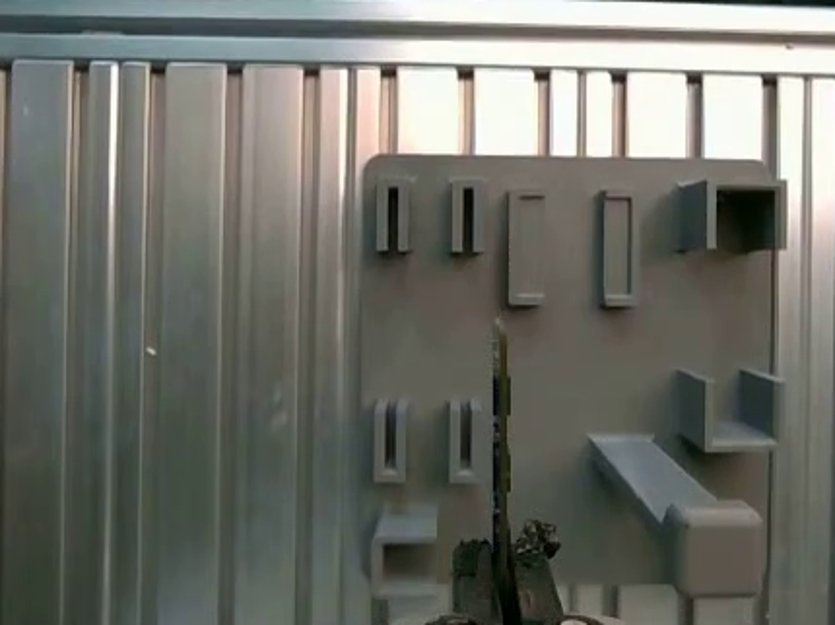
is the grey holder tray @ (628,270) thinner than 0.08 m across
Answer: no
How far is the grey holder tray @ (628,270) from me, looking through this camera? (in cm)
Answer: 38.1 cm.
